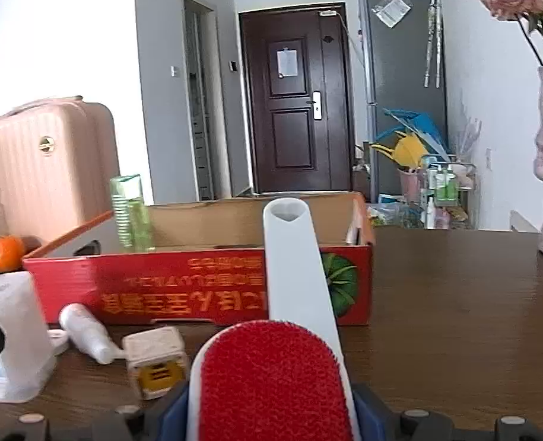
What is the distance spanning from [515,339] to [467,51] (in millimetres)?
2166

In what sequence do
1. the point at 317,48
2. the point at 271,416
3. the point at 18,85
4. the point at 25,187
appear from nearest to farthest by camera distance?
the point at 271,416, the point at 25,187, the point at 18,85, the point at 317,48

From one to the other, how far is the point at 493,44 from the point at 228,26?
3.551 meters

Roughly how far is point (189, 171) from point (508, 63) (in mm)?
2760

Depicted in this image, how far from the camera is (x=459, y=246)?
546 mm

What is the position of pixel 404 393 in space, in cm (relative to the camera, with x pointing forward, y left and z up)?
(26.2, -8.7, -11.0)

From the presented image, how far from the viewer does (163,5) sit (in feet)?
10.125

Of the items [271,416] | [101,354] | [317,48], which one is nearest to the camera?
[271,416]

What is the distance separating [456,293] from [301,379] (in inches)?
13.03

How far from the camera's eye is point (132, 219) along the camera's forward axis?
419 mm

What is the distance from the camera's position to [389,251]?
539 mm

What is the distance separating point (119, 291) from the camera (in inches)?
14.89

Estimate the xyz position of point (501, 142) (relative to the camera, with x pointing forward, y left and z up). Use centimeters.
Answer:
(155.5, -89.2, 33.4)

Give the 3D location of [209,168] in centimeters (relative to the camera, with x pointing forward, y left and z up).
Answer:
(414.6, 58.5, 50.3)

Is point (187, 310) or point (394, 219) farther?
point (394, 219)

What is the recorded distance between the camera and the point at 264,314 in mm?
365

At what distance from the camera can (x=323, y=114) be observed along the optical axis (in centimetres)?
477.8

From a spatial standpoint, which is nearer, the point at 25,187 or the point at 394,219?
the point at 25,187

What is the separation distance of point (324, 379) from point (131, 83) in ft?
9.937

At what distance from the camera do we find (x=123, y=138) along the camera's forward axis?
2.929 metres

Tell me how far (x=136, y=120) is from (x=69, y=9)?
1075 mm

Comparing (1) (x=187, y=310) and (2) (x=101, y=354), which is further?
(1) (x=187, y=310)

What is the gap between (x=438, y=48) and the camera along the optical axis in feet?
9.004
